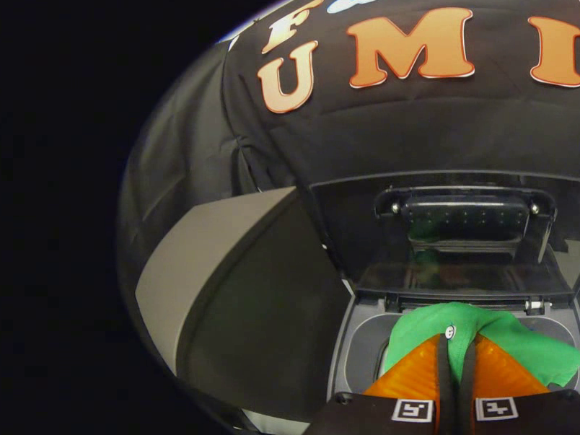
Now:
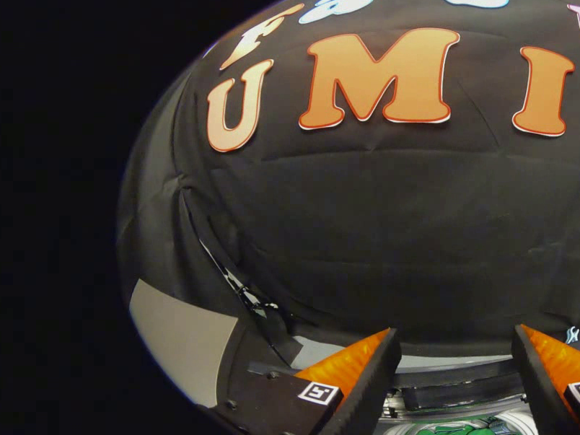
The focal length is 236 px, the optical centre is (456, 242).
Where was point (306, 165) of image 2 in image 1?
[358, 116]
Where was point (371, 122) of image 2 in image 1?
[410, 79]
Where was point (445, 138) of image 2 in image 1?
[472, 88]
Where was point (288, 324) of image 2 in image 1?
[336, 266]
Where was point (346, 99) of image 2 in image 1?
[387, 64]
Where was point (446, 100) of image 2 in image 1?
[470, 60]
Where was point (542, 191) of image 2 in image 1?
[567, 134]
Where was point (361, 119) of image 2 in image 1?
[401, 77]
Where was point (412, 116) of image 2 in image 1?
[443, 72]
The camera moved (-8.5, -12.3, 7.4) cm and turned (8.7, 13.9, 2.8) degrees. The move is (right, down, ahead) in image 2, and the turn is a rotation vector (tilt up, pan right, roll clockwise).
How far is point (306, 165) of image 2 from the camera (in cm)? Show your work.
In image 1: (358, 116)
Lens distortion: too large to triangulate
Depth ~ 49.8 cm
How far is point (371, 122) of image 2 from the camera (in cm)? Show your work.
In image 1: (410, 79)
Lens distortion: too large to triangulate
Depth ~ 46.7 cm
